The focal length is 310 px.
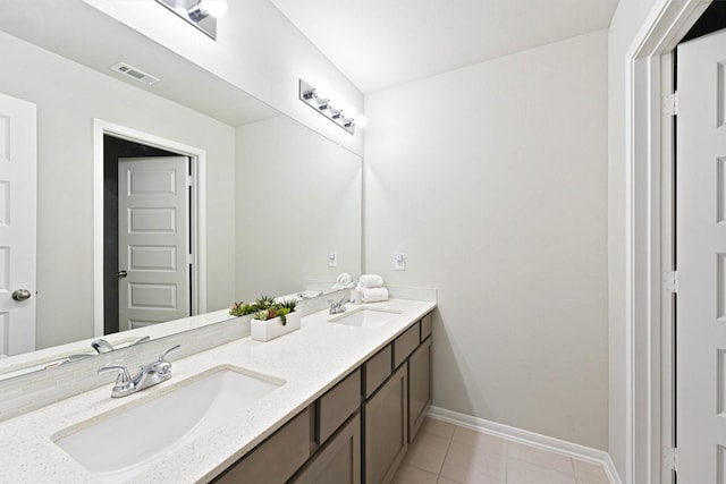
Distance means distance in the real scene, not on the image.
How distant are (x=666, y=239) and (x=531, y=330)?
34.7 inches

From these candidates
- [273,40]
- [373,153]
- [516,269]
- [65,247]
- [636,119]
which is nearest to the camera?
[65,247]

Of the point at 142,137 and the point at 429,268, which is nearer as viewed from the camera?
the point at 142,137

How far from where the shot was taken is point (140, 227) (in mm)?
1090

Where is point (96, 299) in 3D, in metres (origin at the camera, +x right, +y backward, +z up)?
(-0.84, -0.98, -0.18)

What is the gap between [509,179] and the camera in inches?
78.0

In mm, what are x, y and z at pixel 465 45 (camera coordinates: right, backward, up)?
(634, -1910, 1211)

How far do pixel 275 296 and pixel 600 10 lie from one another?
2.27 m

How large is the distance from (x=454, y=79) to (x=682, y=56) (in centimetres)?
120

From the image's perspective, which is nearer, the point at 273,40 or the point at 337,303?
the point at 273,40

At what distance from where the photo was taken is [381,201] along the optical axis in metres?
2.41

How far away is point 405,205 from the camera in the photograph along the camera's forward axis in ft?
7.61

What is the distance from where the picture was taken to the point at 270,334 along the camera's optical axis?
1.42 metres

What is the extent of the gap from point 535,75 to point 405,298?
5.53 ft

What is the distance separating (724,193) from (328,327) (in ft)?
5.53

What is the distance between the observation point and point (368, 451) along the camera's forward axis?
4.21 feet

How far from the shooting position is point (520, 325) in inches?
77.4

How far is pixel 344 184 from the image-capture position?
234cm

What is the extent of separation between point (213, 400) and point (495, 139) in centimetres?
207

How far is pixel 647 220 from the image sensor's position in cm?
132

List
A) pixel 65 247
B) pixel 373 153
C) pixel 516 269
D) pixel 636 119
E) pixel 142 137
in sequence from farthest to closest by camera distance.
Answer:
pixel 373 153
pixel 516 269
pixel 636 119
pixel 142 137
pixel 65 247

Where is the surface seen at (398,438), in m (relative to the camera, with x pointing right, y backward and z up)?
(0.19, -1.61, -1.02)

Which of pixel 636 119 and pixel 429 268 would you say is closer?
pixel 636 119
